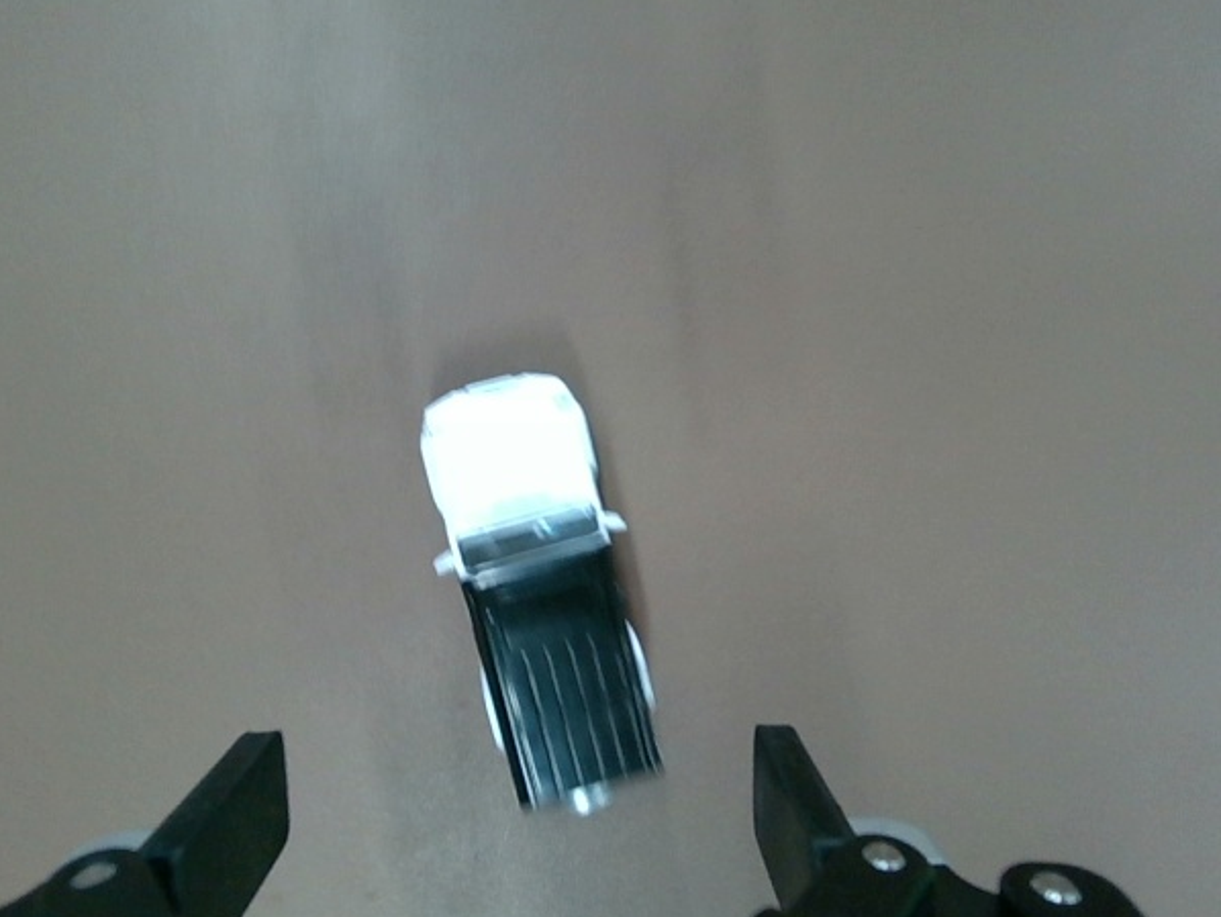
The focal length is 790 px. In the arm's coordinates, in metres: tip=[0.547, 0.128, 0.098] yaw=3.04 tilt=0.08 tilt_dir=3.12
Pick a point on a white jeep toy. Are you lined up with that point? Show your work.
White jeep toy: at (533, 601)
Going straight down, the gripper lands at: (520, 639)
Gap right in the picture ~ 0.004 m
Gap up in the picture ~ 0.010 m
Picture right, in the arm's axes = (cos(yaw), sin(yaw)) = (cos(3.04), sin(3.04)) = (-0.995, 0.101)
Picture up, in the arm's axes = (-sin(yaw), cos(yaw)) = (-0.101, -0.995)
Move = gap right * picture right + gap up * picture up = 0.004 * (-0.995, 0.101) + 0.010 * (-0.101, -0.995) = (-0.005, -0.010) m
Goal = tip + move = (0.547, 0.128) + (-0.005, -0.010) = (0.542, 0.118) m
Length of the move = sqrt((-0.005)**2 + (-0.010)**2) = 0.011 m
Lined up (within 0.02 m)? 0.011 < 0.02, so yes
